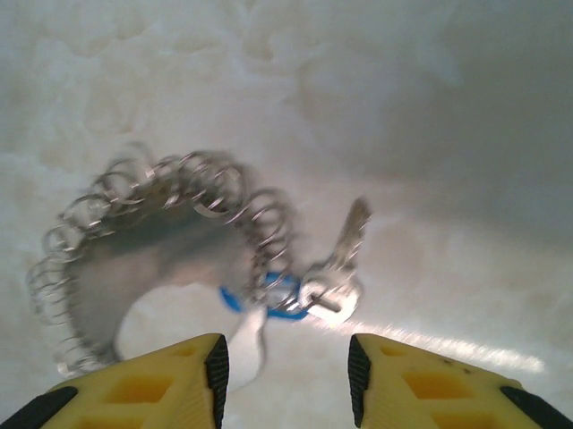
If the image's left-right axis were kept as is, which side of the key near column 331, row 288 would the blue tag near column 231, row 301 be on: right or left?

left

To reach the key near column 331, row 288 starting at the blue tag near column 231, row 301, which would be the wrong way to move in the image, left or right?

left

